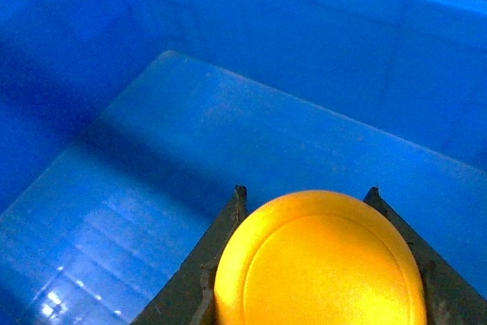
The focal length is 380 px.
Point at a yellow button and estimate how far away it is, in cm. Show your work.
Pixel: (321, 271)
Endpoints: (218, 264), (416, 264)
Span in the image = 416 - 218 = 198 px
True span ≈ 3.7 cm
Distance = focal length × true span / span in the image = 380 × 3.7 / 198 = 7.1 cm
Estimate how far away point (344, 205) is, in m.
0.074
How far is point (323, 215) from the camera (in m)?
0.072
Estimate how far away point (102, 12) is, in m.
0.361
